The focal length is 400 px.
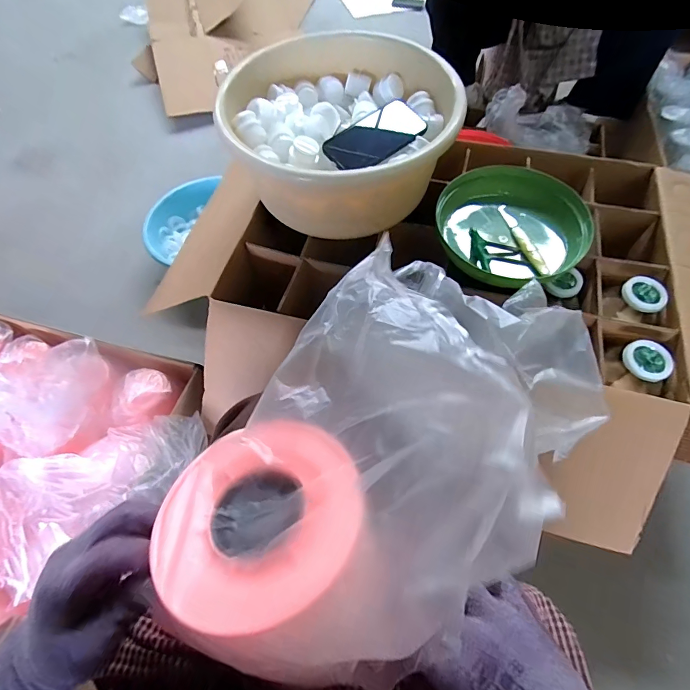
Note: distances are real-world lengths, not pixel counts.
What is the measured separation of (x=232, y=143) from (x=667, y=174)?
0.715 m

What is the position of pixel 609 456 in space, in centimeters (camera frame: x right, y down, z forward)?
(38.4, 16.2, 57.6)

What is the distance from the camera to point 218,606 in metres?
0.205

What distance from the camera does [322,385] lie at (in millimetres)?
257

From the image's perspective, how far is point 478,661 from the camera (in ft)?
0.823

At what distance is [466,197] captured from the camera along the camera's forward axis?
2.102ft

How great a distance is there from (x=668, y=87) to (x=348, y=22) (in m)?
1.470

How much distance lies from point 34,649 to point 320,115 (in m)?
0.646

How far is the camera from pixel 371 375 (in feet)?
0.787

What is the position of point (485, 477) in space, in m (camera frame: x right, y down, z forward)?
(0.063, 0.059, 0.177)

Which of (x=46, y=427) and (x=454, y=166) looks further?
(x=454, y=166)

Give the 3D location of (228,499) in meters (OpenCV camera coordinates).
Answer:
(-0.074, 0.098, 0.251)

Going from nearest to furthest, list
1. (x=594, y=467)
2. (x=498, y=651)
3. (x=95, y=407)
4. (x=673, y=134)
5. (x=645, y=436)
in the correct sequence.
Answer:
(x=498, y=651) → (x=645, y=436) → (x=594, y=467) → (x=95, y=407) → (x=673, y=134)

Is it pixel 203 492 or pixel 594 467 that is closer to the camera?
pixel 203 492

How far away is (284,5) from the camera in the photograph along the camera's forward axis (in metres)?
1.830

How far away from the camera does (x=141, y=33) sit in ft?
6.222

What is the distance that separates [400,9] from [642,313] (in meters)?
2.129

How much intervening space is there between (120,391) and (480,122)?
110.9cm

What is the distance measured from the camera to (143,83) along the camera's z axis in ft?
5.614

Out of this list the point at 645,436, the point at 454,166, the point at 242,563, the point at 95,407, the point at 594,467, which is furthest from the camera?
the point at 454,166

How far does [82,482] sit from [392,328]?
56.5cm

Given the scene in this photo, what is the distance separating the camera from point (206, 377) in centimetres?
62.4

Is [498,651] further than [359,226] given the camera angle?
No
